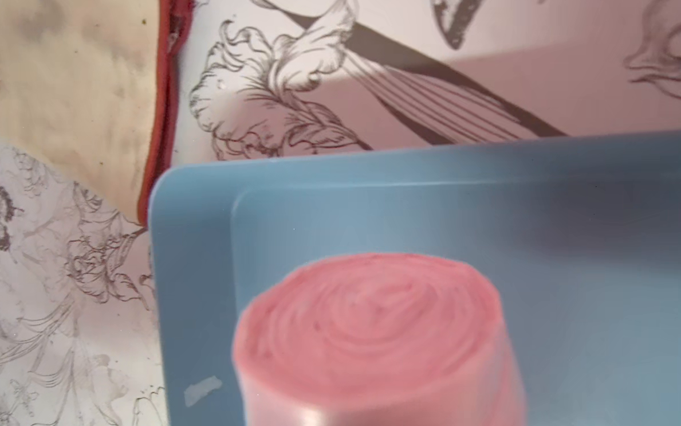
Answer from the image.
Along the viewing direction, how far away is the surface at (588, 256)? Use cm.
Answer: 12.8 cm
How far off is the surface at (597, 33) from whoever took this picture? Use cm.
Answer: 12.7 cm
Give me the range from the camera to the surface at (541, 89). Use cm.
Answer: 13.7 cm
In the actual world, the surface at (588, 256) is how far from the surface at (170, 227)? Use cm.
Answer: 18.2 cm
